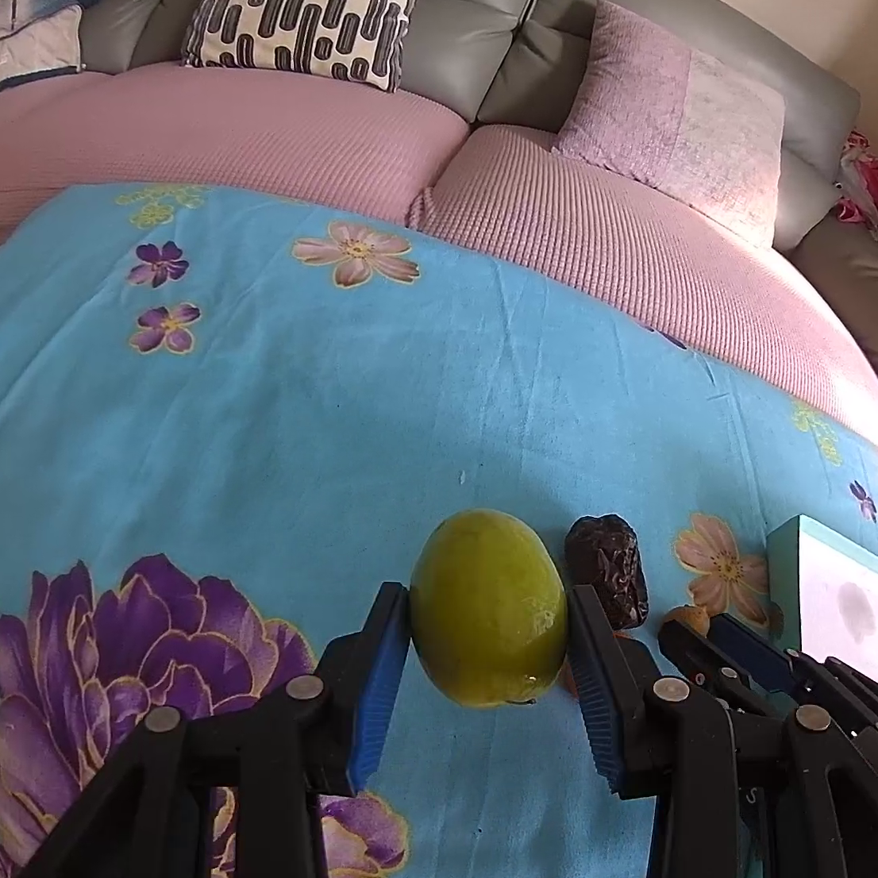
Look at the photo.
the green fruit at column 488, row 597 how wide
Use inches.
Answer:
1.4 inches
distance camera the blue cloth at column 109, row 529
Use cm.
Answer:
15.7 centimeters
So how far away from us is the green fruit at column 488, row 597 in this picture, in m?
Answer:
0.104 meters
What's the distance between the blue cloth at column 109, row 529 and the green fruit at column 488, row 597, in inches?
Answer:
6.5 inches
